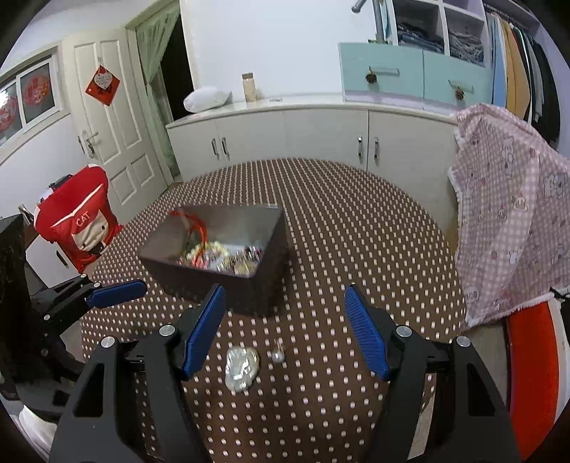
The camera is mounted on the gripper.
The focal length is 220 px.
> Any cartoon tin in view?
No
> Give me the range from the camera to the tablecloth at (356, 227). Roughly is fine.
Depth: 28 centimeters.
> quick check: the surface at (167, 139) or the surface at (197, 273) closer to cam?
The surface at (197, 273) is closer to the camera.
